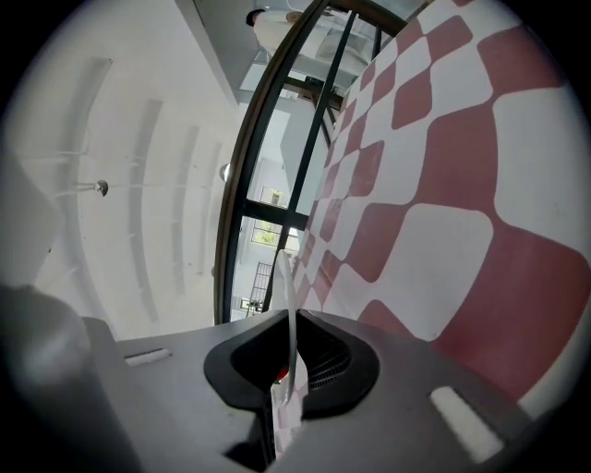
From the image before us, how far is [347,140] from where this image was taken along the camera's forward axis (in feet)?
0.808

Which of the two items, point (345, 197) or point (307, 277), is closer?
point (345, 197)

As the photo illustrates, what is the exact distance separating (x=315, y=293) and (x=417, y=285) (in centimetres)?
19.0

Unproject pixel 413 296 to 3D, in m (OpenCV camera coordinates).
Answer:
(0.087, 0.041, 0.081)

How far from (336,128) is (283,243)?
1.331ft

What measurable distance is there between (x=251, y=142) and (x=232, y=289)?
0.560 meters

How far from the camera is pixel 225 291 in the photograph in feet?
1.735

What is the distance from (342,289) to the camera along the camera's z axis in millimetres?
174

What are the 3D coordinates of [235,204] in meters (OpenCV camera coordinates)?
(-0.202, -0.118, 0.434)

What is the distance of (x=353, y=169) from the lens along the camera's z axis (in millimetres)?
210

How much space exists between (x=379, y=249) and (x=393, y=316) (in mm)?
64

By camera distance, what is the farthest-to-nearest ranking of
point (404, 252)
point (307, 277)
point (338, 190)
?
point (307, 277) > point (338, 190) > point (404, 252)

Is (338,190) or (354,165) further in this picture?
(338,190)

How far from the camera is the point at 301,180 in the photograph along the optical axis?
1.486 ft

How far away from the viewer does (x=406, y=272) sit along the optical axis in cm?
9.3

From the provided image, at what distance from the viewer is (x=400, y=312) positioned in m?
0.087

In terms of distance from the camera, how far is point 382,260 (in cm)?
12.1

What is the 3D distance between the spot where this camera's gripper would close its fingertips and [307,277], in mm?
207

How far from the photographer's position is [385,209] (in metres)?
0.130

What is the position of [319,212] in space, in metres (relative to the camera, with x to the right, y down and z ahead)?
(0.057, -0.069, 0.336)

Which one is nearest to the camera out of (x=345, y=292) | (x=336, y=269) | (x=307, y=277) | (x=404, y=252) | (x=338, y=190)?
(x=404, y=252)

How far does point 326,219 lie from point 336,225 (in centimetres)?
5.3

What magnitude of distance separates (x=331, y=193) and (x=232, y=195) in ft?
1.042

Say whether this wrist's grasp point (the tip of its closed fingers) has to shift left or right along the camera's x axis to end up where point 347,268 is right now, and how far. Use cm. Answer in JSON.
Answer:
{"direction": "right", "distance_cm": 7.5}

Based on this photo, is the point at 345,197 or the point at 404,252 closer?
the point at 404,252

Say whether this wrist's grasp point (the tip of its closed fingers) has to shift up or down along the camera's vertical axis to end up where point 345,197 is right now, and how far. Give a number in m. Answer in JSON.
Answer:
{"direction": "up", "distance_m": 0.124}

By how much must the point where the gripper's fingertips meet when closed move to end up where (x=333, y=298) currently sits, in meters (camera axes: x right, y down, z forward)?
(0.061, 0.030, 0.079)
